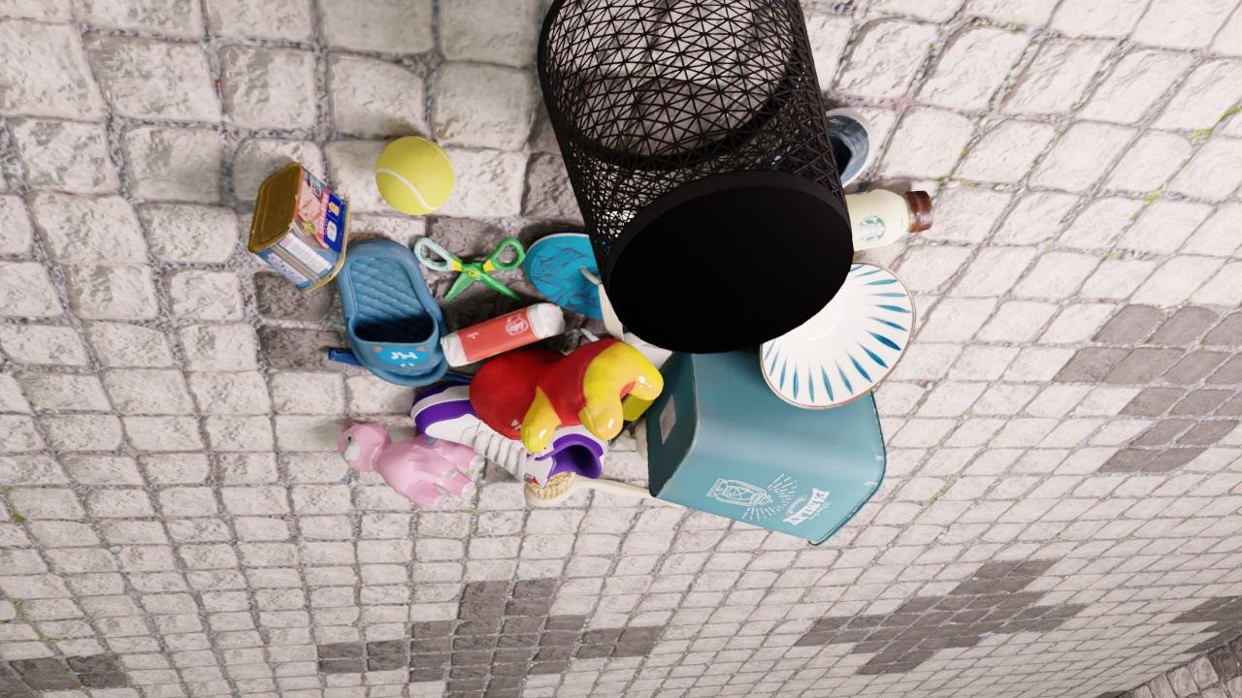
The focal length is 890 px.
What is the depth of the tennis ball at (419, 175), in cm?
74.7
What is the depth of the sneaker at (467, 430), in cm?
105.7
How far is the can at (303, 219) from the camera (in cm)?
75.3
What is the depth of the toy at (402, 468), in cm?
107.0
